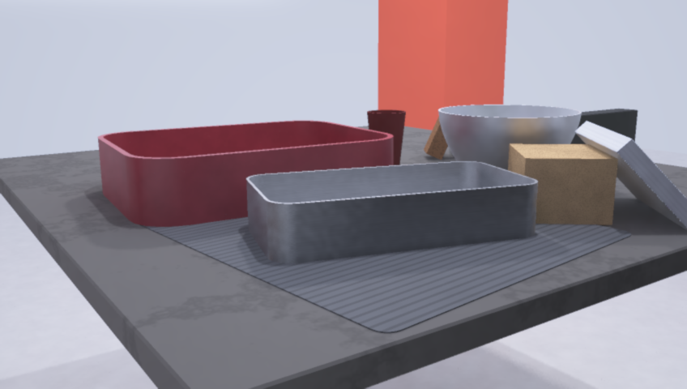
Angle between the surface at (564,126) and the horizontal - 80 deg
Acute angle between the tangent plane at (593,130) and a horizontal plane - 44 deg
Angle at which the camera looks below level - 13 deg
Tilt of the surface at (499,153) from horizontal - 64 deg
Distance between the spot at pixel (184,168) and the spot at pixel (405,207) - 0.267m
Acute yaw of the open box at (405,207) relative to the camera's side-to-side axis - 18 deg
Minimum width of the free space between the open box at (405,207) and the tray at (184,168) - 0.037m
